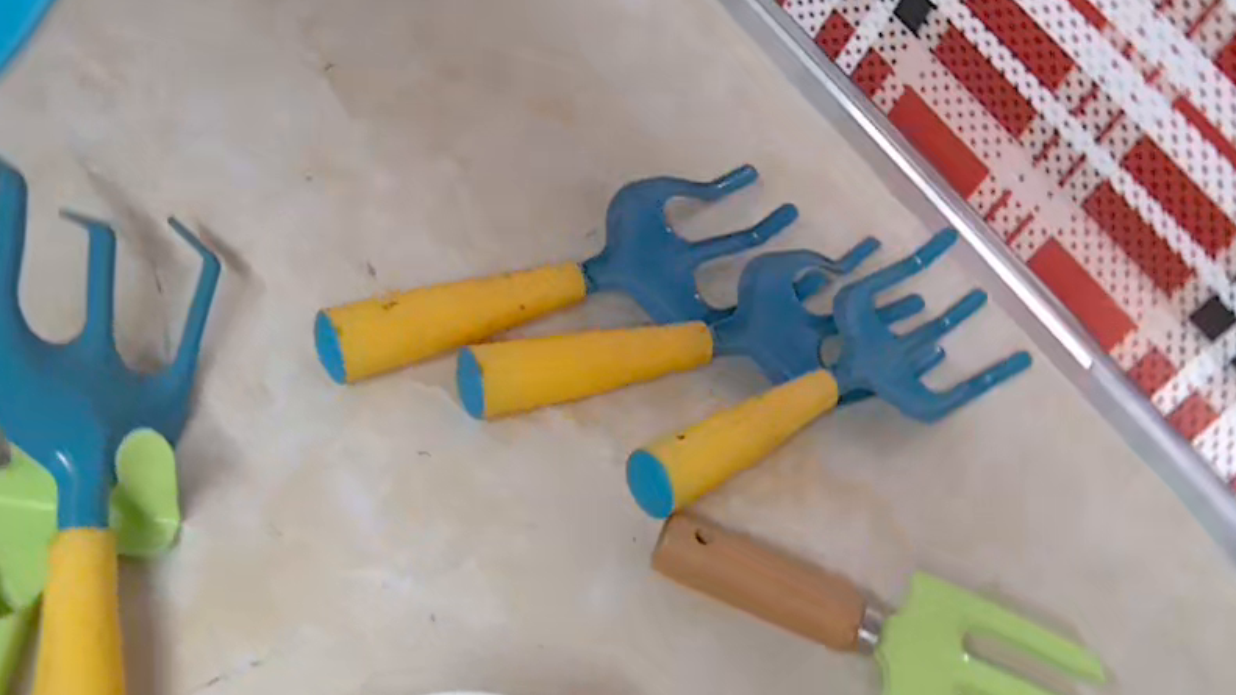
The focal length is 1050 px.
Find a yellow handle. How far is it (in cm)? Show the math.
Position in the image: (386, 331)
Endpoints: (317, 351), (586, 286)
Size in the image = √((586 - 317)² + (351 - 286)²) = 277 px
True size ≈ 10.5 cm
Distance = focal length · true size / size in the image = 1050 · 10.5 / 277 = 39.8 cm
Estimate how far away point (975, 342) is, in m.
0.52
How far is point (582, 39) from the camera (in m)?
0.52
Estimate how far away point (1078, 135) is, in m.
0.55
